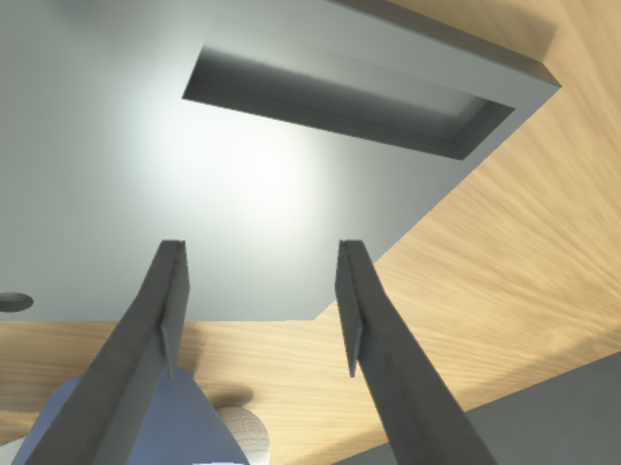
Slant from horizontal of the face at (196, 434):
66°
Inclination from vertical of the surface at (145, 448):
23°
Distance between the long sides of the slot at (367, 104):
2.7 cm
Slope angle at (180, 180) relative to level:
0°
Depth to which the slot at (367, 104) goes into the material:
1.1 cm
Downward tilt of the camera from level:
31°
